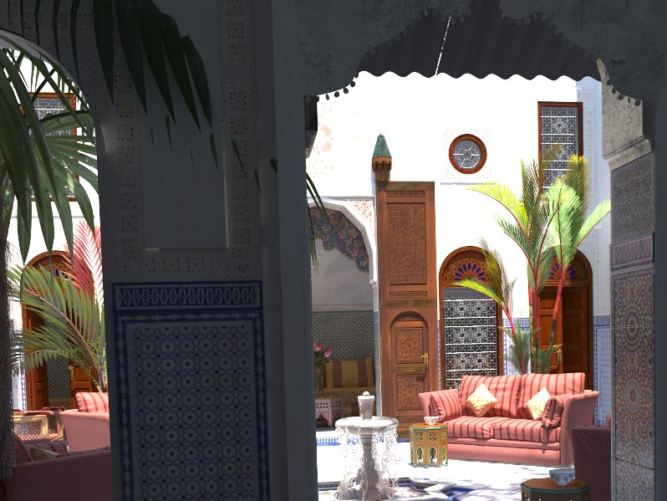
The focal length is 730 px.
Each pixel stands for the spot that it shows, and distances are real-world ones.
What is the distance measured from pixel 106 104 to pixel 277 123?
61cm

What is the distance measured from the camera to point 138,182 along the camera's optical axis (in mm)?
2412

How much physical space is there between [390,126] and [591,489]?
4.64m

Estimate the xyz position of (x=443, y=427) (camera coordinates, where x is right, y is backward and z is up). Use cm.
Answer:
(86, -556, -137)

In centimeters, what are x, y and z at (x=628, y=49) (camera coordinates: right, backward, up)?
(90, -235, 60)

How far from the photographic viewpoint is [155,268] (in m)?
2.38

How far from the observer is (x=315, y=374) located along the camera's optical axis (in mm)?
7901

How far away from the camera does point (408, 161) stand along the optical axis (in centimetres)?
735

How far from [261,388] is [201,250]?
1.59 ft

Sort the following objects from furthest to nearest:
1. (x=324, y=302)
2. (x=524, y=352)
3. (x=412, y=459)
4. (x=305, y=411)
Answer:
1. (x=324, y=302)
2. (x=524, y=352)
3. (x=412, y=459)
4. (x=305, y=411)

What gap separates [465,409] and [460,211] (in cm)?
208

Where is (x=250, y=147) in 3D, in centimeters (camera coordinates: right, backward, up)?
(-27, -247, 32)

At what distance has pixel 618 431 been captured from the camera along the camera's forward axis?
8.02ft

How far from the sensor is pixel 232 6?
2.52m

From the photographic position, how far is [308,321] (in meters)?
2.13

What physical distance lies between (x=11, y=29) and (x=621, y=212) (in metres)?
2.03

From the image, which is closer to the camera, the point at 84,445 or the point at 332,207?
the point at 84,445

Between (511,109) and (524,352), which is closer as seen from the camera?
(524,352)

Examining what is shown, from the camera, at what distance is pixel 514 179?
7.46 m

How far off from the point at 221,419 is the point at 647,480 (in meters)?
1.40

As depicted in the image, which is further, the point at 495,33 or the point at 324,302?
the point at 324,302

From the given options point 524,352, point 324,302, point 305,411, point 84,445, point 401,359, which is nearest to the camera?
point 305,411

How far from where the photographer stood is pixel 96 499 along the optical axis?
3057 millimetres
